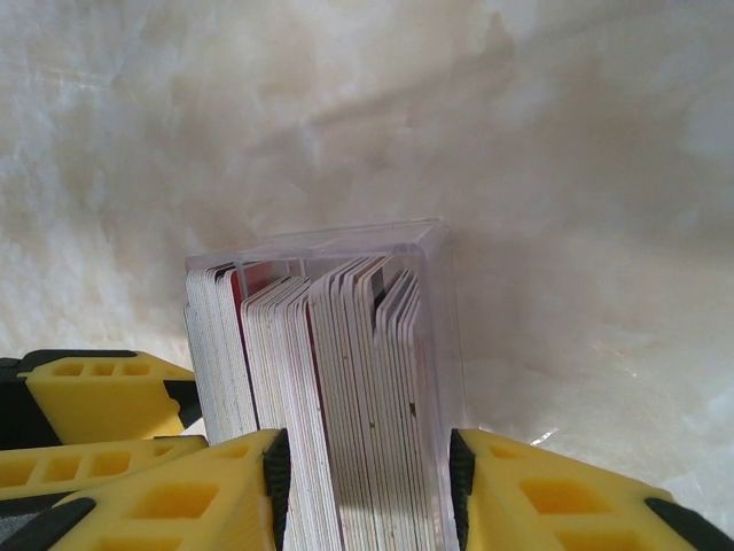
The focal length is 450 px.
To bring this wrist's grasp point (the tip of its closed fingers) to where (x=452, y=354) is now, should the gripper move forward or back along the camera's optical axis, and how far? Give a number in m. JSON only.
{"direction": "forward", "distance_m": 0.054}

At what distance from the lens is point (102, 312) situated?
0.926 ft

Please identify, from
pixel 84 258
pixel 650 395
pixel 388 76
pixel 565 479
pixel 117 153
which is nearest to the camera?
pixel 565 479

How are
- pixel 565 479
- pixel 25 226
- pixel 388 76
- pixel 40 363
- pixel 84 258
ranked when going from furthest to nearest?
pixel 25 226 → pixel 84 258 → pixel 40 363 → pixel 388 76 → pixel 565 479

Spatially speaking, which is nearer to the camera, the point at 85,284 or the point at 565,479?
the point at 565,479

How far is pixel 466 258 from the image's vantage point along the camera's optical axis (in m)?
0.149

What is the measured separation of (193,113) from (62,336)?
0.703 ft

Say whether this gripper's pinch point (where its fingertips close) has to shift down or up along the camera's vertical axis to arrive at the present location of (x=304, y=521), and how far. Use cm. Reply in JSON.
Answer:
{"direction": "down", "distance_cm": 2.6}

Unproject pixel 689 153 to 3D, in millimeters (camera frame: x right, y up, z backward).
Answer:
(81, 32, -113)

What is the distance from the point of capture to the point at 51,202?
29.1 centimetres

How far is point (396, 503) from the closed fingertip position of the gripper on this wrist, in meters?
0.019

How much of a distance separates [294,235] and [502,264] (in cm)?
8.6

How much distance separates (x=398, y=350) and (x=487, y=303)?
0.061m

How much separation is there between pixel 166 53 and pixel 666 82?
200 mm

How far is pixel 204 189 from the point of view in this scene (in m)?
0.210

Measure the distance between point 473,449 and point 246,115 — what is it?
162mm

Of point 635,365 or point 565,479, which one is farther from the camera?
point 635,365

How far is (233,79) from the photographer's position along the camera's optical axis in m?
0.188

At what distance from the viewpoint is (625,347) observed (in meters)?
0.129

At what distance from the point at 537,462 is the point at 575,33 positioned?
0.111 m

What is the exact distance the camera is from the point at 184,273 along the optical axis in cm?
23.0

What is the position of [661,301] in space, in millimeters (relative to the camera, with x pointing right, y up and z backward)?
(80, -6, -122)

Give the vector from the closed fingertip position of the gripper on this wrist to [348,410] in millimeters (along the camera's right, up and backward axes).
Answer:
(-5, 6, -9)

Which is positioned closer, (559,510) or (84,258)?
(559,510)

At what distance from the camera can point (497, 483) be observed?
0.222 feet

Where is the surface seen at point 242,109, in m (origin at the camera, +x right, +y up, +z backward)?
(-0.052, 0.072, -0.188)

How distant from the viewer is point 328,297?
0.102m
